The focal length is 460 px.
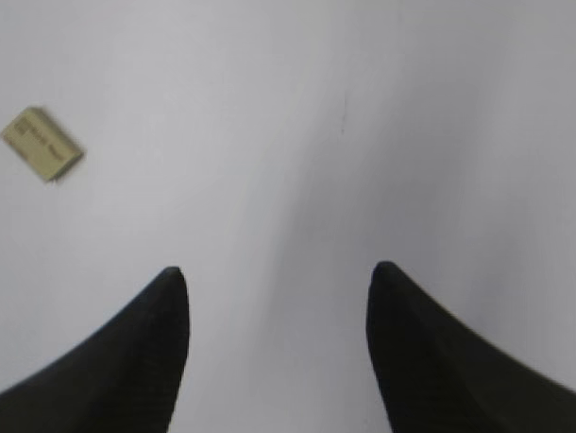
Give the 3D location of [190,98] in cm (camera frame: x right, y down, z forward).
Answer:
(-5.0, -6.0, 23.5)

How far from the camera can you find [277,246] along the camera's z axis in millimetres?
255

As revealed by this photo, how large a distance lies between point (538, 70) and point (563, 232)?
90mm

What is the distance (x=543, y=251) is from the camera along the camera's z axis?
0.867ft

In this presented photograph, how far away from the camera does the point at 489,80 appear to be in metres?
0.24

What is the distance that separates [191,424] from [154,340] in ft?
0.69

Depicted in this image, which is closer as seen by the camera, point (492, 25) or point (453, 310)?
point (492, 25)

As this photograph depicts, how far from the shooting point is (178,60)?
23.1 cm

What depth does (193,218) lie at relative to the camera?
24.9 cm

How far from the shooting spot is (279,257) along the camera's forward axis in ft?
0.84

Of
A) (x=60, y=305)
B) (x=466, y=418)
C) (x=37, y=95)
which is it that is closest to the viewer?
(x=466, y=418)

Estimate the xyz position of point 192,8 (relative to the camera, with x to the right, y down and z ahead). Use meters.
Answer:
(-0.047, -0.102, 0.226)

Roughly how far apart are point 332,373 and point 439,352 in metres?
0.20

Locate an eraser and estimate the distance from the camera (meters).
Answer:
(42, 145), 0.226 meters

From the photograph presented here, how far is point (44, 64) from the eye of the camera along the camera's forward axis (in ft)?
0.75

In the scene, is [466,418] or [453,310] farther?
[453,310]

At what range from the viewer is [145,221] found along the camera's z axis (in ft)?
0.81

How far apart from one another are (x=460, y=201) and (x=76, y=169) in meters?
0.20
